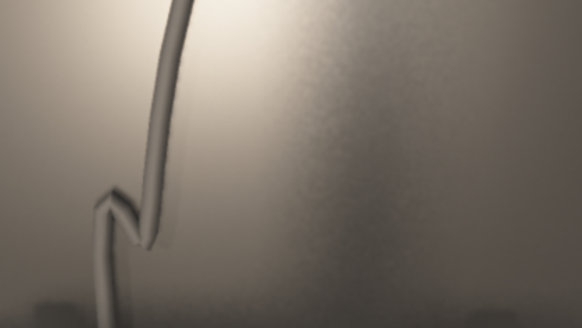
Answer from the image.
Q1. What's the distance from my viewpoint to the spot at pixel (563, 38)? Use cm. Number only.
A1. 12.4

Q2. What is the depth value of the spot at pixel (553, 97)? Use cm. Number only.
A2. 12.7

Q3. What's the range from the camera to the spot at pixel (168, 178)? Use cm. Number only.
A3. 13.1

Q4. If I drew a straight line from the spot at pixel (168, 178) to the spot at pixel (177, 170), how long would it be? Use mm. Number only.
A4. 2

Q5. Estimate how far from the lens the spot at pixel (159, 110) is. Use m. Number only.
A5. 0.123

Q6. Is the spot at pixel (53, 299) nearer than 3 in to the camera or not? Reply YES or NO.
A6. NO

